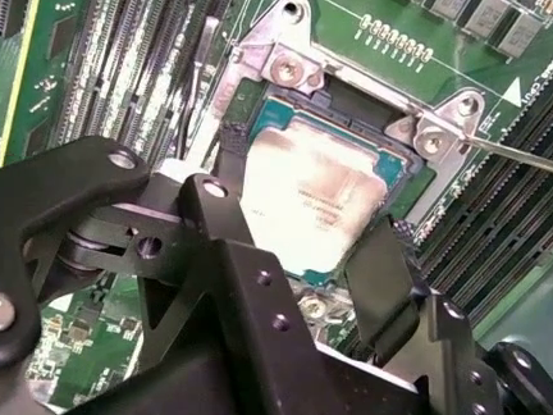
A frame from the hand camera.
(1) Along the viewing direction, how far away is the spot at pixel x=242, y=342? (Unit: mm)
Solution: Looks like 71 millimetres.
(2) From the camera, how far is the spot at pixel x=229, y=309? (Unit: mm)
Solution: Depth: 78 millimetres.
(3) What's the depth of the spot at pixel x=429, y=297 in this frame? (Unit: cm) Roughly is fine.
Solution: The spot at pixel x=429, y=297 sits about 12 centimetres away.
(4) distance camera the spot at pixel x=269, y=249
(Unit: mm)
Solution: The depth is 161 millimetres.
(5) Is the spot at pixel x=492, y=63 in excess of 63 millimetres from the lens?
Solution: yes
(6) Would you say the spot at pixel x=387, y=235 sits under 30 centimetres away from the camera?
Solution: yes
